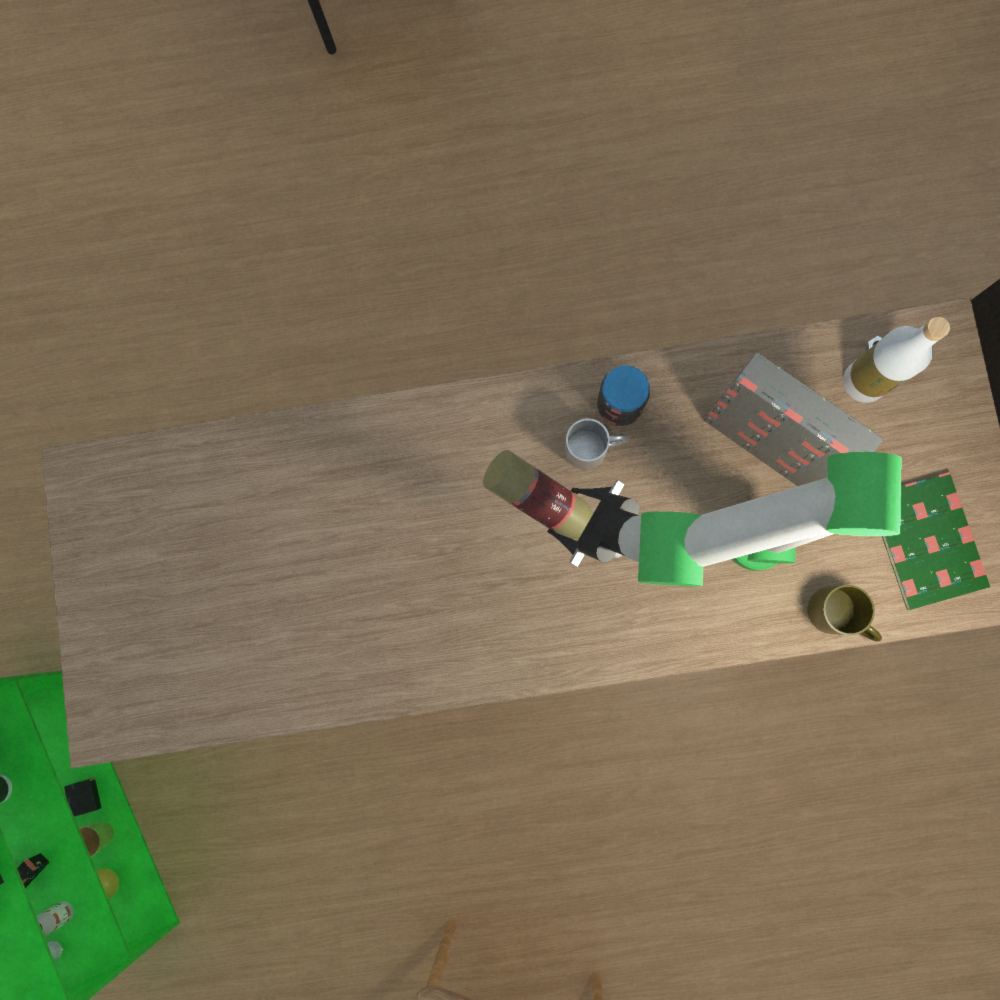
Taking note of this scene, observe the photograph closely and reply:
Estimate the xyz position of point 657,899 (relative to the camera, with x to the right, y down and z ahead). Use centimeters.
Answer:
(39.5, 100.1, 235.2)

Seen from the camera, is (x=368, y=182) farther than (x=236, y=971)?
Yes

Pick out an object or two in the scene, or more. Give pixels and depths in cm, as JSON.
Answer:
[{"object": "box", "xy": [786, 422], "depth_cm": 135.4}, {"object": "bottle", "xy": [893, 360], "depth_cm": 140.9}]

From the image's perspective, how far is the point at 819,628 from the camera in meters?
1.543

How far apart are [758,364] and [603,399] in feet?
0.906

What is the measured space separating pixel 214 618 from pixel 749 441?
951 mm

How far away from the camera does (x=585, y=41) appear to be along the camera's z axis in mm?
2644

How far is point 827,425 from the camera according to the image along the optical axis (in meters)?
1.322

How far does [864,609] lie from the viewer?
59.41 inches

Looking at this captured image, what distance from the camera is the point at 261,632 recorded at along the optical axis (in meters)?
1.602

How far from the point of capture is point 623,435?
1539mm

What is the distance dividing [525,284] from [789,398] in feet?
4.450

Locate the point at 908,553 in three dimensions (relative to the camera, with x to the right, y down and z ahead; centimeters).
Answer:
(67.5, 8.8, 155.2)

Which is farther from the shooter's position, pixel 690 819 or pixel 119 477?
pixel 690 819

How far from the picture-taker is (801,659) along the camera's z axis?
7.900ft

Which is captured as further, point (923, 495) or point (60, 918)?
point (60, 918)

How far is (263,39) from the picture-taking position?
2.691 metres

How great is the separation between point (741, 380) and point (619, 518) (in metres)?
0.343
